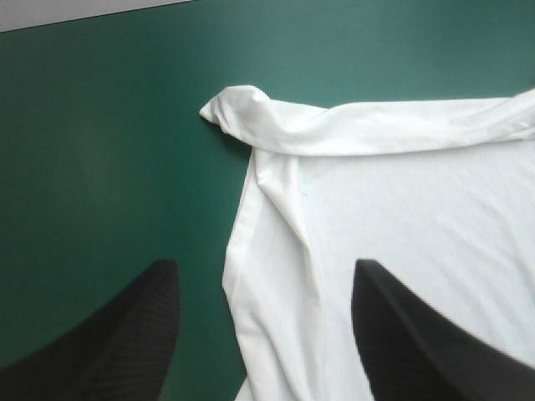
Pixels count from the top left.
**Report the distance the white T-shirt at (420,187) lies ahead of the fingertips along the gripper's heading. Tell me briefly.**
Roughly 0.303 m ahead of the tips.

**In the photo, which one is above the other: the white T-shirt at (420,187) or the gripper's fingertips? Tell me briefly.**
The white T-shirt at (420,187) appears above the gripper's fingertips in the photo.

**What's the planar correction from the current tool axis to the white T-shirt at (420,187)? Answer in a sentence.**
The alignment correction needed for the white T-shirt at (420,187) in the gripper's own frame is 0.166 m to the right and 0.090 m down.

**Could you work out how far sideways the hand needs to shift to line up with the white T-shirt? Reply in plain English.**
0.166 m to the right to line up with the white T-shirt.

